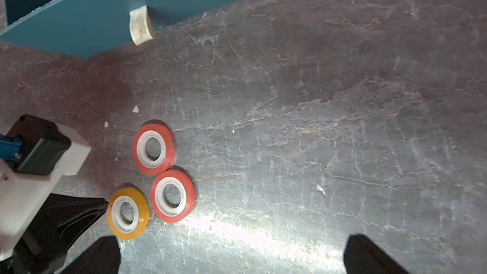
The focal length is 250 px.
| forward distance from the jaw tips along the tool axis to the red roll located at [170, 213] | 131 mm. |
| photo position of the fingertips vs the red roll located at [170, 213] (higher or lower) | Lower. |
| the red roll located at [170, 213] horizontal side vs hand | Left. |
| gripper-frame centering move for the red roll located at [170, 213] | Left 64 mm and down 126 mm. |
